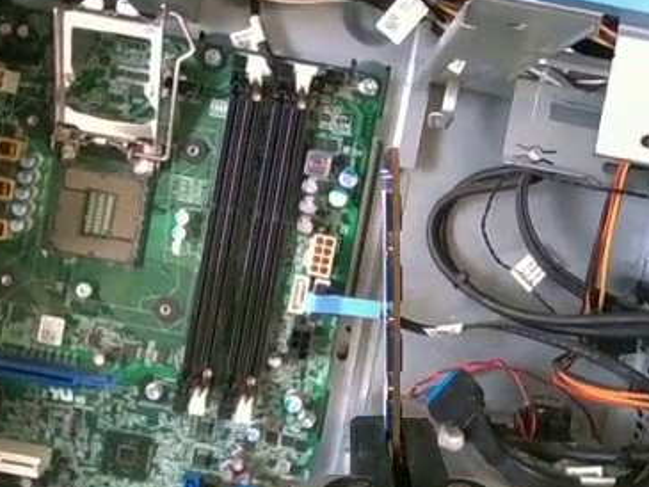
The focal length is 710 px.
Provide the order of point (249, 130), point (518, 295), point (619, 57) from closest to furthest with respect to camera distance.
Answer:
point (619, 57), point (249, 130), point (518, 295)

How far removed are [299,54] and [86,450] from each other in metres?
0.21

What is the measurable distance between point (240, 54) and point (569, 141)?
15.0 centimetres

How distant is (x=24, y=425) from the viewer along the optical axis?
33.8 cm

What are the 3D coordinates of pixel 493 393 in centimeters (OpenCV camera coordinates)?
(8.3, 7.3, 34.4)

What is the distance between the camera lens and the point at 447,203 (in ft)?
1.09

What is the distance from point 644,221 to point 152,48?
0.25m

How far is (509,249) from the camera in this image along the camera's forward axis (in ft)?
1.11

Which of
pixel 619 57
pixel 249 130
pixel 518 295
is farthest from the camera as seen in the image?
pixel 518 295

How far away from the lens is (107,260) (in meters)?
0.33

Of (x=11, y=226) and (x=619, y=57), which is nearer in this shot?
(x=619, y=57)

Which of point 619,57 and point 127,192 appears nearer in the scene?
point 619,57

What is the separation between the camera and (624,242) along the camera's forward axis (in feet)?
1.11

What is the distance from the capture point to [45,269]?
0.33m

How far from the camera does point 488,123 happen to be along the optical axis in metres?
0.34

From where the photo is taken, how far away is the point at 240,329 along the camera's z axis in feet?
1.07

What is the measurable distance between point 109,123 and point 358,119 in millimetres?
112

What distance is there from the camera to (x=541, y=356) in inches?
13.38

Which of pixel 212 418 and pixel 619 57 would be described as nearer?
pixel 619 57

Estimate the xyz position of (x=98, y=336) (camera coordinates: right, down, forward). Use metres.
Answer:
(-0.106, 0.044, 0.333)

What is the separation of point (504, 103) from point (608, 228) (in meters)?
0.09

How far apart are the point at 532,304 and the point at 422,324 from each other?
0.184 ft

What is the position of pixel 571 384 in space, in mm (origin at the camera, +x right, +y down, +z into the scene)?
(105, 60, 297)
